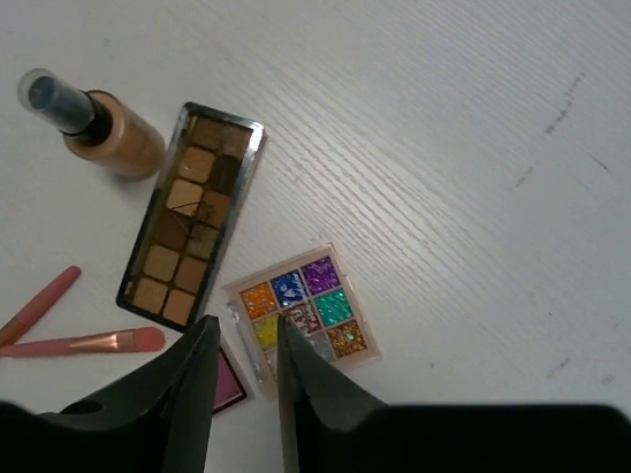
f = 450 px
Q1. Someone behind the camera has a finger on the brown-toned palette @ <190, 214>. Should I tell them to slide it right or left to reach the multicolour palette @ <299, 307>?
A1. right

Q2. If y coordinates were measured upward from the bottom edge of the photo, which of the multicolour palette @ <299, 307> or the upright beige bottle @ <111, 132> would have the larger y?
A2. the upright beige bottle

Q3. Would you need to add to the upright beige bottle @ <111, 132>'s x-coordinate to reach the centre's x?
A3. yes

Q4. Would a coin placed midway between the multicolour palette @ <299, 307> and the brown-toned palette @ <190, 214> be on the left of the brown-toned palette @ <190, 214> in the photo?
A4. no

